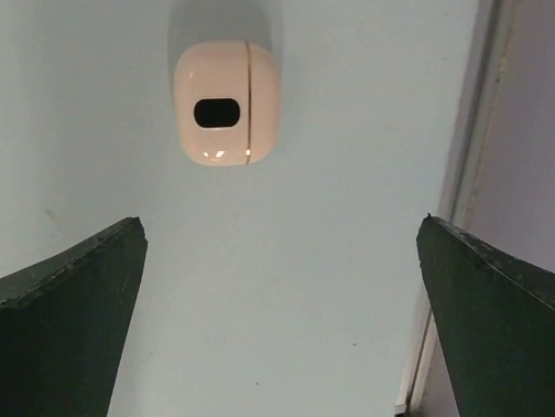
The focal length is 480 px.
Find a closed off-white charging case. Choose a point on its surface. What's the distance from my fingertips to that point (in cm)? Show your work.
Where the fingertips would meet: at (281, 225), depth: about 14.9 cm
Closed off-white charging case: at (227, 103), depth: about 19.3 cm
Forward = object depth - fingertip depth = 19.3 - 14.9 = 4.4 cm
Right of the fingertips: about -2.2 cm
Down from the fingertips: about -4.5 cm
Straight-line distance = sqrt(forward^2 + right^2 + down^2) = sqrt(4.4^2 + (-2.2)^2 + (-4.5)^2) = 6.7 cm
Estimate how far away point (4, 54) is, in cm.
18.6
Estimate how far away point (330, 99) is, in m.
0.230
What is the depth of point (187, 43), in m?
0.203
